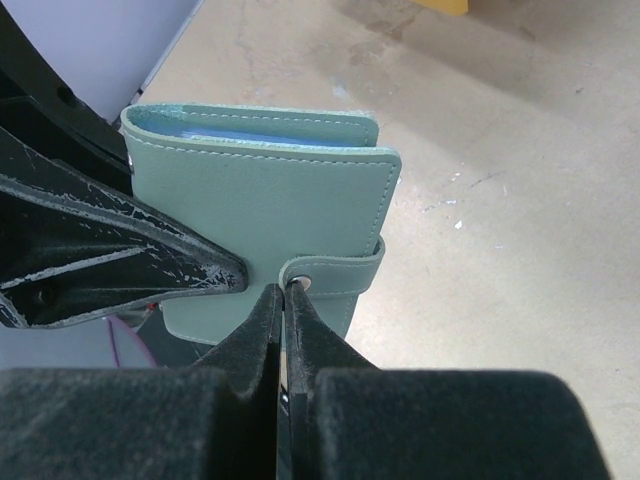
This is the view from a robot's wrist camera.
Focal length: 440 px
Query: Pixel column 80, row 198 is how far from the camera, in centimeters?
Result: 11.9 centimeters
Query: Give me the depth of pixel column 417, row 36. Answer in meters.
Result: 0.432 meters
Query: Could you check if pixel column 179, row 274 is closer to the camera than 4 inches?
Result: no
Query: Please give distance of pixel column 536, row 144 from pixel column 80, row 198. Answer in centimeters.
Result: 35.1 centimeters
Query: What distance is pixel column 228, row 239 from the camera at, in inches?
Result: 5.5 inches
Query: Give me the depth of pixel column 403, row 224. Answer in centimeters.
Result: 40.6 centimeters
